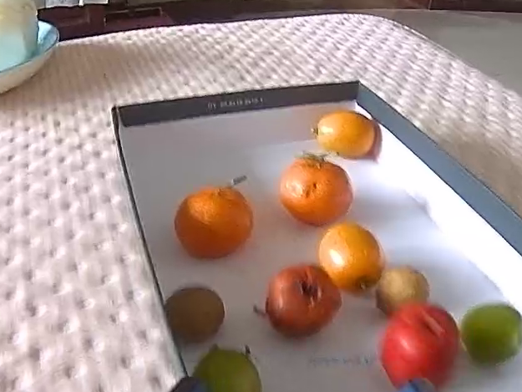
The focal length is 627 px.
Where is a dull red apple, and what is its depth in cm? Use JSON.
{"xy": [301, 298], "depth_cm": 25.5}
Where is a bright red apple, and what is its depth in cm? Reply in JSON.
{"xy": [419, 343], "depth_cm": 23.5}
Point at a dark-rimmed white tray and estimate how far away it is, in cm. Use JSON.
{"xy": [516, 223], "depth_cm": 29.2}
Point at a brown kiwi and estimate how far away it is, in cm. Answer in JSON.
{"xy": [195, 314], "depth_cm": 25.8}
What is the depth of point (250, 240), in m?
0.331
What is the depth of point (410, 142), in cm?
37.3
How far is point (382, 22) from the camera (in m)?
0.716
